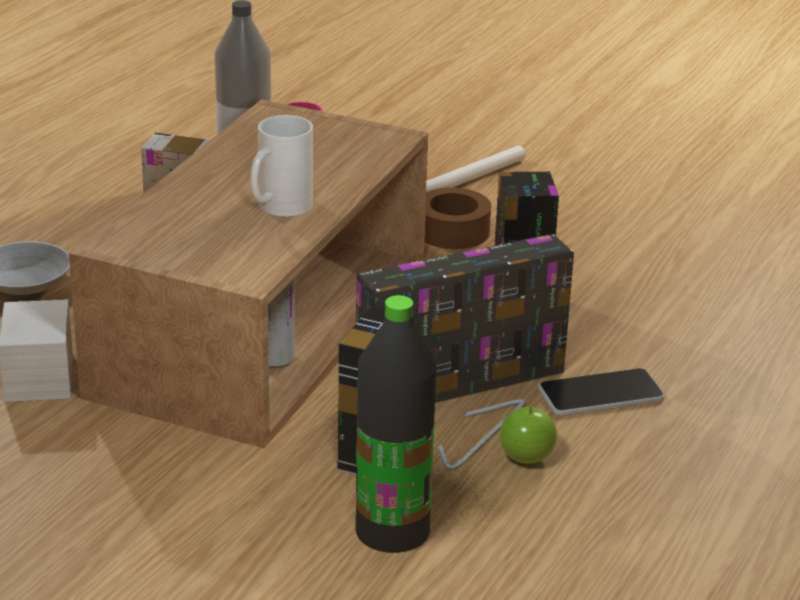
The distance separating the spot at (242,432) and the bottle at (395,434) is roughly 1.1 ft.
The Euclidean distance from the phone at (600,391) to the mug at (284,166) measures 1.7 ft.
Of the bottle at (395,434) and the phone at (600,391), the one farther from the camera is the phone.
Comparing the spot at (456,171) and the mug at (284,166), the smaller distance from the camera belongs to the mug at (284,166).
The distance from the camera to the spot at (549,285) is 7.5 ft.
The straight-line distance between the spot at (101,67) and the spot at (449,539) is 5.0 ft.
